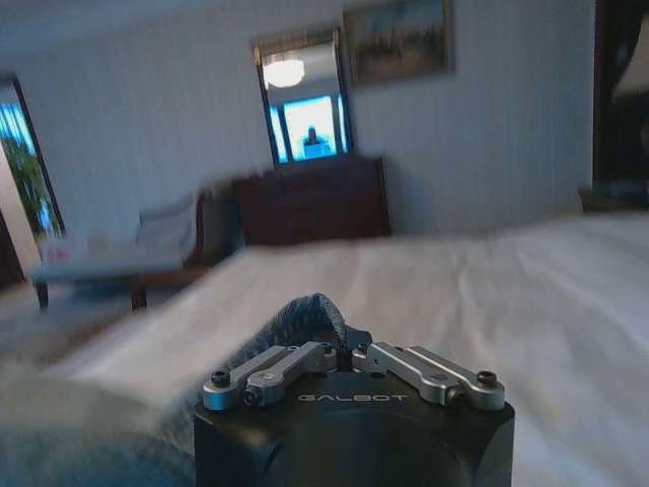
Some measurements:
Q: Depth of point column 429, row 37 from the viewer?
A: 296cm
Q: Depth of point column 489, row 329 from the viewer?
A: 76cm
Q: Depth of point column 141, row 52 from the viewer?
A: 338cm
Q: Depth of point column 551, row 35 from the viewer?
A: 281cm
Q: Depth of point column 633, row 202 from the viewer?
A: 164cm
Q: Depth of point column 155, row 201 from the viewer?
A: 372cm
